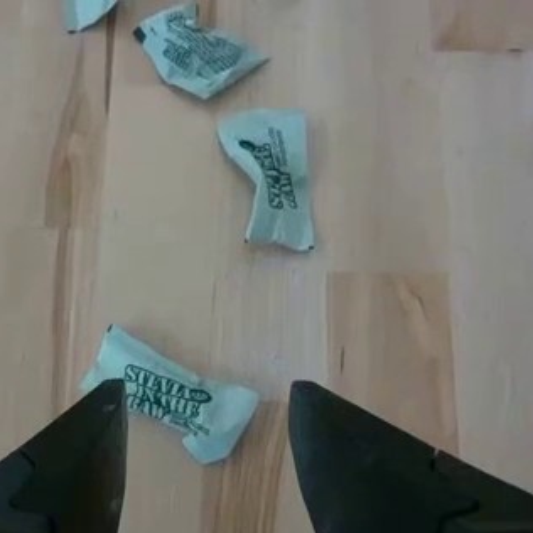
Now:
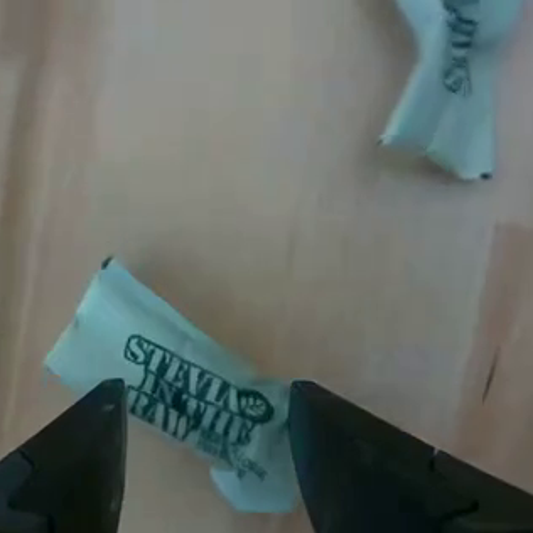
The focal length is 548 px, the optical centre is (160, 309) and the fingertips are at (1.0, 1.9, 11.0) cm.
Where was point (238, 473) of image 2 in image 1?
[194, 433]
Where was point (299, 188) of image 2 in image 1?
[212, 270]
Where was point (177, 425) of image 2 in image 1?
[157, 412]
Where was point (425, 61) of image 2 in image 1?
[257, 197]
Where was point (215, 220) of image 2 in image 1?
[168, 295]
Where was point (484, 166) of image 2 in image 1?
[309, 242]
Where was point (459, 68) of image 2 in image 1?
[278, 197]
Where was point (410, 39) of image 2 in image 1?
[253, 186]
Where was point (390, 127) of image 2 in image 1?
[247, 233]
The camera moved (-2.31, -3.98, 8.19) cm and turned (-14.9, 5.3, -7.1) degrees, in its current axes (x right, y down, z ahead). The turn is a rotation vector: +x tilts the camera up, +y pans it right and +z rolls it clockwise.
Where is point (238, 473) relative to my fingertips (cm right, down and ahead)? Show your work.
Match in image 1: (194, 433)
Lens distortion: small
With the camera's turn undone = (194, 433) rotated by (14.9, -5.3, 7.1) degrees = (136, 289)
Disparity in y = 289 - 473 = -184 px
Pixels from centre = 289 - 309 = -20 px
Depth = (focal length · move down - pixels from centre · move ahead) / disparity = (548 · (-3.98) - (-20) · 8.19) / (-184) = (-2181.04 - (-163.8)) / (-184) = -2017.24 / (-184) = 11.0 cm
Right of the camera = (x - centre x) · depth / focal length = (238 - 160) · 11.0 / 548 = 1.6 cm
Down from the camera = (y - centre y) · depth / focal length = (473 - 309) · 11.0 / 548 = 3.3 cm
Offset = (right, down, depth) - fingertips = (1.6, 3.3, 11.0) - (1.0, 1.9, 11.0) = (0.6, 1.4, 0.0) cm
Would the fingertips close on that exact spot? maybe
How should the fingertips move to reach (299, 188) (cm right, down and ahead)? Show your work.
Match in image 1: (212, 270)
Lens distortion: small
With the camera's turn undone = (212, 270) rotated by (14.9, -5.3, 7.1) degrees = (176, 126)
Disparity in x = 176 - 299 = -123 px
Pixels from centre = 176 - 160 = 16 px
Depth = (focal length · move right - pixels from centre · move ahead) / disparity = (548 · (-2.31) - 16 · 8.19) / (-123) = (-1265.88 - 131.04) / (-123) = -1396.92 / (-123) = 11.4 cm
Right of the camera = (x - centre x) · depth / focal length = (299 - 160) · 11.4 / 548 = 2.9 cm
Down from the camera = (y - centre y) · depth / focal length = (188 - 309) · 11.4 / 548 = -2.5 cm
Offset = (right, down, depth) - fingertips = (2.9, -2.5, 11.4) - (1.0, 1.9, 11.0) = (1.9, -4.4, 0.4) cm
Would the fingertips close on that exact spot? no
